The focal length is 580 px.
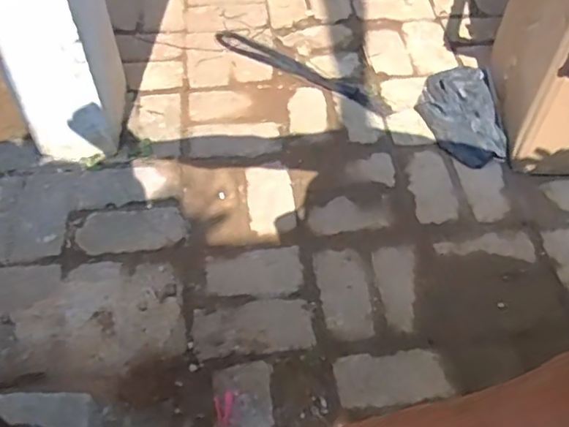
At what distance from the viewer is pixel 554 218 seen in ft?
3.698

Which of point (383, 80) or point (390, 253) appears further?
point (383, 80)

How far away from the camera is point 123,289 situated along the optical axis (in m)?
1.027

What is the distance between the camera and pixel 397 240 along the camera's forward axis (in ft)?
3.577

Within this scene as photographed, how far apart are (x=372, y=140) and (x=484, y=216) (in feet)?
0.947

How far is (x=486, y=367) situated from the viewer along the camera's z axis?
0.939m

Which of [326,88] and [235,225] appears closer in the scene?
[235,225]

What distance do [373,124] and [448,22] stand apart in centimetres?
45.1

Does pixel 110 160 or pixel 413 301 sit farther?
pixel 110 160

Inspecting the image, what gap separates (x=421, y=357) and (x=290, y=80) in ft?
2.406

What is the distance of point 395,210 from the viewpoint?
44.89 inches

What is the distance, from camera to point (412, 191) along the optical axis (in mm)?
1167

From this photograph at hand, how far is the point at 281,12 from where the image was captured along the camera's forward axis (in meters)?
1.549

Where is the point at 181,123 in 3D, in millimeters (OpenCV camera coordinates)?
(-228, -198, 1272)

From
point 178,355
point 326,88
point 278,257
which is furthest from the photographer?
point 326,88

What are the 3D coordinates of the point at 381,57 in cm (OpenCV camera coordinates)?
(24.1, -38.9, 143.7)

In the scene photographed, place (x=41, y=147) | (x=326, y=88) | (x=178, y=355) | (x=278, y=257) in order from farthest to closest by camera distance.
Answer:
(x=326, y=88) → (x=41, y=147) → (x=278, y=257) → (x=178, y=355)

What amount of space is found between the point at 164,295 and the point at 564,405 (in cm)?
91.0

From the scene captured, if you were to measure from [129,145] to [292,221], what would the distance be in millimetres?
401

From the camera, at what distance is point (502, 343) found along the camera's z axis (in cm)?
97.2

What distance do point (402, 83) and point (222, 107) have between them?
42.9cm

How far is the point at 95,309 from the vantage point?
3.279 ft

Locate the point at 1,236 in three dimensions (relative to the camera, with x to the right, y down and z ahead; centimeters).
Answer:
(-53.7, 4.4, 109.6)
